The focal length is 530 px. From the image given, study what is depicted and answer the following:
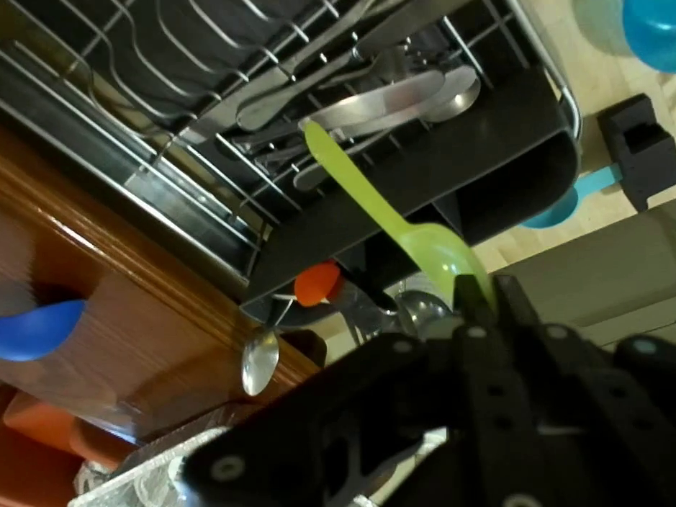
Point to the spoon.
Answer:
[361, 188]

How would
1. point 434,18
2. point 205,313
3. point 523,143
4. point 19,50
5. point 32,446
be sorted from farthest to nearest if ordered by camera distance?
point 32,446, point 205,313, point 19,50, point 434,18, point 523,143

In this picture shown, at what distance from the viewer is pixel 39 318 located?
1.495 feet

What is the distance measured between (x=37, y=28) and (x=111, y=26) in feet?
0.19

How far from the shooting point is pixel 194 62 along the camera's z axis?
1.399 feet

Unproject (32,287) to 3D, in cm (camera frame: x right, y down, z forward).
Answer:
(-26.0, 2.9, 48.0)

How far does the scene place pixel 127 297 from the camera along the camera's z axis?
476 mm

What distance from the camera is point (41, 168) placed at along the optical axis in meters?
0.42

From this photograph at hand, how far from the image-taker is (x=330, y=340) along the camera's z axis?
676 mm

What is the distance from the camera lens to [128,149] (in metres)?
0.47

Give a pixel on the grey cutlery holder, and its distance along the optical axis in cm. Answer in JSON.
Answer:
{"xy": [520, 122], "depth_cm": 35.2}

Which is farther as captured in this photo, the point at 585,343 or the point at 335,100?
the point at 335,100

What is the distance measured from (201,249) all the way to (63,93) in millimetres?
162

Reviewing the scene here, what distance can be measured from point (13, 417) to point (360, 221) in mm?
2350

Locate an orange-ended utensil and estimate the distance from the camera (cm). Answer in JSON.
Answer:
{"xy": [317, 283], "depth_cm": 39.5}

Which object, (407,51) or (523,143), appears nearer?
(523,143)

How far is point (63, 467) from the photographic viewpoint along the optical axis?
2.41m

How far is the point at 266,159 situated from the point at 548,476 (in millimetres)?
436

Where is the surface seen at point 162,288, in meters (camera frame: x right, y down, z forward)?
(-0.151, 0.030, 0.476)

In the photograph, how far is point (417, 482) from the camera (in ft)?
0.27
